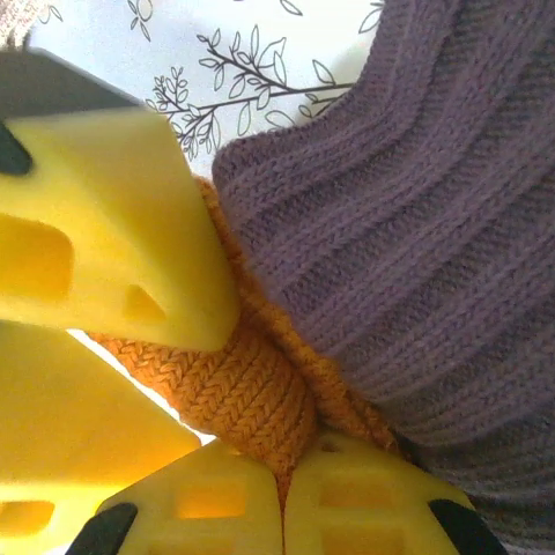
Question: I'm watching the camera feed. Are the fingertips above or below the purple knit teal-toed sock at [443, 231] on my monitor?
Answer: below

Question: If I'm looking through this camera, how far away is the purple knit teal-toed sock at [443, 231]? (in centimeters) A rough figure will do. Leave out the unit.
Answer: 6

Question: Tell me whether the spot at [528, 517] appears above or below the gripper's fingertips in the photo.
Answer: below

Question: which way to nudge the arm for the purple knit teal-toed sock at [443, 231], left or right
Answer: right

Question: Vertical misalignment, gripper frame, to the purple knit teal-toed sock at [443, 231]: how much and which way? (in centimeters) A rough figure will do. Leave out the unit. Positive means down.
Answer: -5

